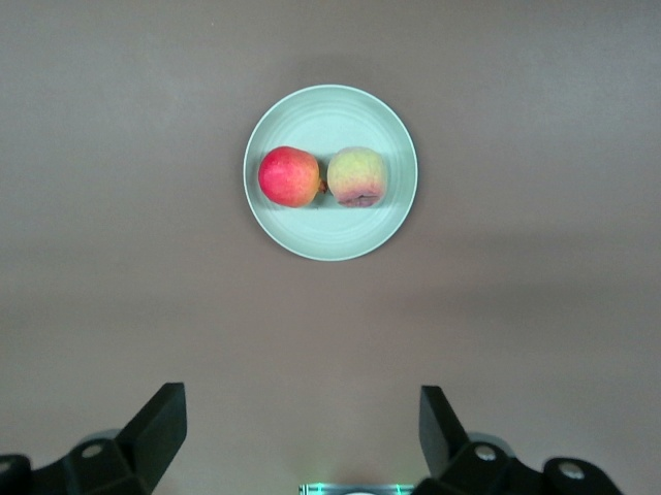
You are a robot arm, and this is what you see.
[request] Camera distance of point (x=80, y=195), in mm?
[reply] Roughly 556 mm.
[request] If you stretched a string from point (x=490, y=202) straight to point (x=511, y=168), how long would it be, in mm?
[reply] ~52 mm
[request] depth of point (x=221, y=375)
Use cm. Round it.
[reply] It's roughly 61 cm from the lens.
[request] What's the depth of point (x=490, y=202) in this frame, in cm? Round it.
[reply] Estimated at 54 cm.
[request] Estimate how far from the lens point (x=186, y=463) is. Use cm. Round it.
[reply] 65 cm from the camera.
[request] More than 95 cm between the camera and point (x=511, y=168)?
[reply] No
